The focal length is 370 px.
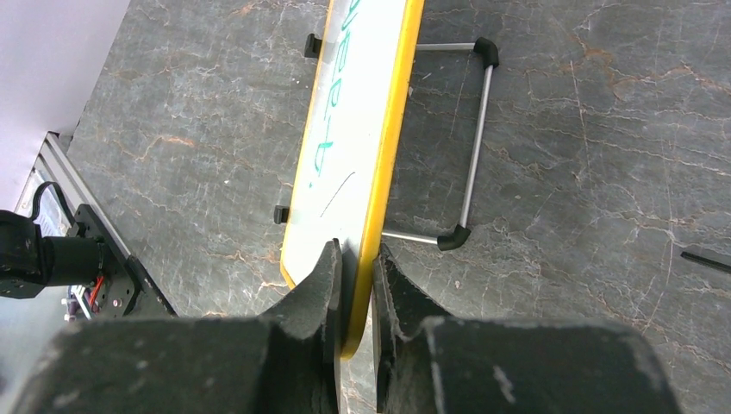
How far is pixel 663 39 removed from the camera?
22.5cm

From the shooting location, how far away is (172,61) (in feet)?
1.586

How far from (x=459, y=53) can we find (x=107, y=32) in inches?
25.01

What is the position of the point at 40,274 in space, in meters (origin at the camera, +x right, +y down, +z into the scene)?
(-0.367, 0.075, 0.418)

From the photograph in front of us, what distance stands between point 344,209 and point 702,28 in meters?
0.240

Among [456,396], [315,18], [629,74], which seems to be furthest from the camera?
[315,18]

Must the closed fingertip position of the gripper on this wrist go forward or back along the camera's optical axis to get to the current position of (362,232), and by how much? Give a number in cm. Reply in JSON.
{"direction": "back", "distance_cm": 2.3}

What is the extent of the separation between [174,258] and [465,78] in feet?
1.211

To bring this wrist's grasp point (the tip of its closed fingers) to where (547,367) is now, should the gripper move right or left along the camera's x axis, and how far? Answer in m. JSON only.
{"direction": "right", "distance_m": 0.017}

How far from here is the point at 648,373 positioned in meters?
0.031

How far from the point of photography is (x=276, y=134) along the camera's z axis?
375 millimetres

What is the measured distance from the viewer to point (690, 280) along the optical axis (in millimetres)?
205

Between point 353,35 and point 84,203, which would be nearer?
point 353,35

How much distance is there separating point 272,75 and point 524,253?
297mm

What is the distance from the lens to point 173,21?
1.625 feet

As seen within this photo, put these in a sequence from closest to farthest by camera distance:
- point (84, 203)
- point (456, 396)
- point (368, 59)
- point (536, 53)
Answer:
point (456, 396) < point (368, 59) < point (536, 53) < point (84, 203)

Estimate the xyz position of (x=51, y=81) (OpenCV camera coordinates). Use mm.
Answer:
(-518, -210, 613)

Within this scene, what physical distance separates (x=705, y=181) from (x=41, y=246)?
0.612m

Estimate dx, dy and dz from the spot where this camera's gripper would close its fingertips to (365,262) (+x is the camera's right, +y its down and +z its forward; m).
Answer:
(0.002, 0.001, -0.025)

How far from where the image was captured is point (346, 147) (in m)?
0.166

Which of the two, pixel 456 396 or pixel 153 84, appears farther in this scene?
pixel 153 84

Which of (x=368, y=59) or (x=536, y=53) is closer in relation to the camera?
(x=368, y=59)

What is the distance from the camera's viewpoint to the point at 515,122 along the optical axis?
262 millimetres

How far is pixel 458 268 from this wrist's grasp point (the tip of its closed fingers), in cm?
14.2

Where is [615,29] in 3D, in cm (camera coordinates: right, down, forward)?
(16.2, -11.5, 23.8)

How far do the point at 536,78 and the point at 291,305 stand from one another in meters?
0.249

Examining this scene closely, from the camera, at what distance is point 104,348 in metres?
0.033
